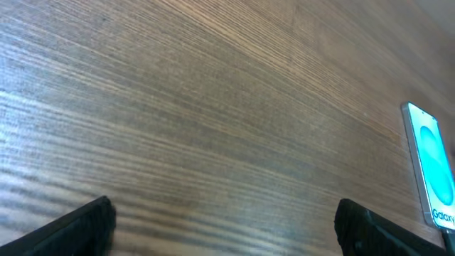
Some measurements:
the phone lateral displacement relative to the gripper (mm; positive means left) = -232
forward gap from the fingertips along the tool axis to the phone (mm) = 147
